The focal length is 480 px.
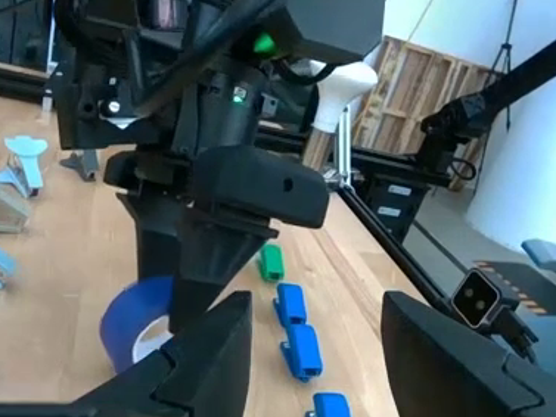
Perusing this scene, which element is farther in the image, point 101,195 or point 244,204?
point 101,195

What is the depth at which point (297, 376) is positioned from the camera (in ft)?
1.117

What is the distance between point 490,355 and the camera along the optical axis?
72 millimetres

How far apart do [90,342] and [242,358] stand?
0.854 ft

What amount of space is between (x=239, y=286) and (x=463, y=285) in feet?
0.741

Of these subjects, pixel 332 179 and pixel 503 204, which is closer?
pixel 332 179

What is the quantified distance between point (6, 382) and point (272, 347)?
18.2cm

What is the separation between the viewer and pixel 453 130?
2.947 feet

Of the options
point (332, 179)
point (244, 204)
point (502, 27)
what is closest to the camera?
point (244, 204)

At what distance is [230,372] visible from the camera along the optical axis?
0.078 metres

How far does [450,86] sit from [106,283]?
361.1 cm

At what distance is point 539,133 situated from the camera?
8.482 feet

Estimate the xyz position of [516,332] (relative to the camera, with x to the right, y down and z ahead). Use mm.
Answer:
(224, 116, 443)

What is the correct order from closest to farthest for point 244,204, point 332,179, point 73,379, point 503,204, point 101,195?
1. point 244,204
2. point 73,379
3. point 101,195
4. point 332,179
5. point 503,204

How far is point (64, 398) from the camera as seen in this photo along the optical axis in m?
0.267

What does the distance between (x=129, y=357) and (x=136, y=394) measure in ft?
0.675

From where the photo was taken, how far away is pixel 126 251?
417mm

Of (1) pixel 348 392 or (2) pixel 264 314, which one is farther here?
(2) pixel 264 314

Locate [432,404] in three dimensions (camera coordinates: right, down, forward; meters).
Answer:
(0.026, 0.033, 0.078)

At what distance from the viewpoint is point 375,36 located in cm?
22.4

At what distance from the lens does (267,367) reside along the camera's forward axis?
0.343 metres

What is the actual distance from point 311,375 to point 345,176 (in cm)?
44.2

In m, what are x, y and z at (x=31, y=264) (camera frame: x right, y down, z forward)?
(-0.190, 0.043, 0.362)
